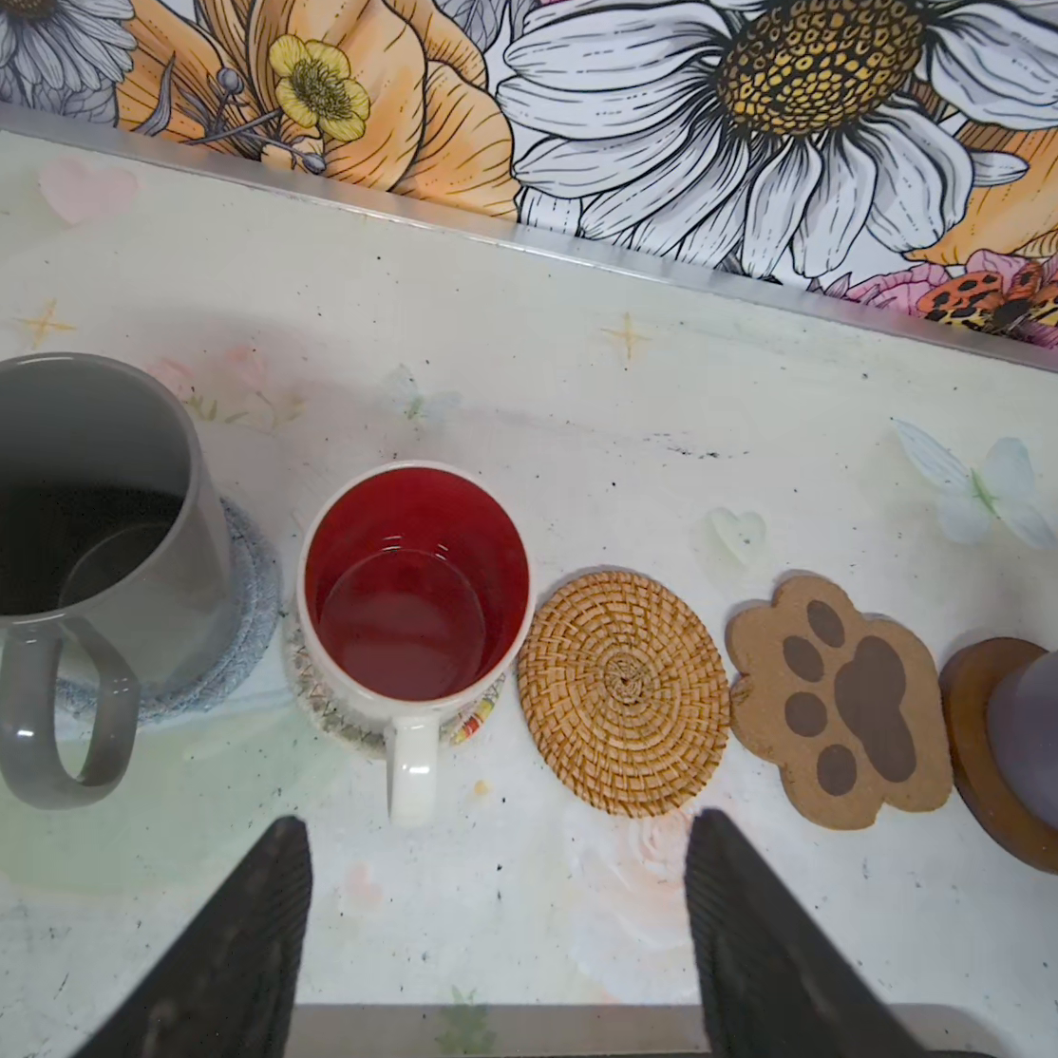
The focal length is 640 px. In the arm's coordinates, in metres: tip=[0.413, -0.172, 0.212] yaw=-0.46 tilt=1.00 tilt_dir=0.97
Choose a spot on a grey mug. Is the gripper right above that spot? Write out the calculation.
Grey mug: at (38, 503)
Spot straight below the gripper: (394, 874)
Offset right in the picture ≈ -0.141 m
Offset up in the picture ≈ 0.111 m
Picture right, in the arm's axes = (cos(yaw), sin(yaw)) = (cos(-0.46), sin(-0.46)) = (0.896, -0.444)
Picture up, in the arm's axes = (-sin(yaw), cos(yaw)) = (0.444, 0.896)
Move = offset right · picture right + offset up · picture up = -0.141 · (0.896, -0.444) + 0.111 · (0.444, 0.896) = (-0.077, 0.162) m
Goal = tip + move = (0.413, -0.172) + (-0.077, 0.162) = (0.336, -0.010) m
Distance to move = √((-0.077)² + 0.162²) = 0.179 m
Lined up (within 0.02 m)? 0.179 ≥ 0.02, so no
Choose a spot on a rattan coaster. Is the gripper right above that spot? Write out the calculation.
Rattan coaster: at (622, 696)
Spot straight below the gripper: (394, 874)
Offset right in the picture ≈ 0.103 m
Offset up in the picture ≈ 0.069 m
Picture right, in the arm's axes = (cos(yaw), sin(yaw)) = (cos(-0.46), sin(-0.46)) = (0.896, -0.444)
Picture up, in the arm's axes = (-sin(yaw), cos(yaw)) = (0.444, 0.896)
Move = offset right · picture right + offset up · picture up = 0.103 · (0.896, -0.444) + 0.069 · (0.444, 0.896) = (0.123, 0.016) m
Goal = tip + move = (0.413, -0.172) + (0.123, 0.016) = (0.536, -0.156) m
Distance to move = √(0.123² + 0.016²) = 0.124 m
Lined up (within 0.02 m)? 0.124 ≥ 0.02, so no
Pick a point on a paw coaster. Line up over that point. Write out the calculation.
Paw coaster: at (842, 701)
Spot straight below the gripper: (394, 874)
Offset right in the picture ≈ 0.222 m
Offset up in the picture ≈ 0.070 m
Picture right, in the arm's axes = (cos(yaw), sin(yaw)) = (cos(-0.46), sin(-0.46)) = (0.896, -0.444)
Picture up, in the arm's axes = (-sin(yaw), cos(yaw)) = (0.444, 0.896)
Move = offset right · picture right + offset up · picture up = 0.222 · (0.896, -0.444) + 0.070 · (0.444, 0.896) = (0.230, -0.036) m
Goal = tip + move = (0.413, -0.172) + (0.230, -0.036) = (0.643, -0.208) m
Distance to move = √(0.230² + (-0.036)²) = 0.233 m
Lined up before moving (within 0.02 m)? 0.233 ≥ 0.02, so no
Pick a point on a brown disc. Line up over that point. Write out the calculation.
Brown disc: at (980, 729)
Spot straight below the gripper: (394, 874)
Offset right in the picture ≈ 0.298 m
Offset up in the picture ≈ 0.058 m
Picture right, in the arm's axes = (cos(yaw), sin(yaw)) = (cos(-0.46), sin(-0.46)) = (0.896, -0.444)
Picture up, in the arm's axes = (-sin(yaw), cos(yaw)) = (0.444, 0.896)
Move = offset right · picture right + offset up · picture up = 0.298 · (0.896, -0.444) + 0.058 · (0.444, 0.896) = (0.293, -0.080) m
Goal = tip + move = (0.413, -0.172) + (0.293, -0.080) = (0.706, -0.252) m
Distance to move = √(0.293² + (-0.080)²) = 0.304 m
Lined up before moving (within 0.02 m)? 0.304 ≥ 0.02, so no
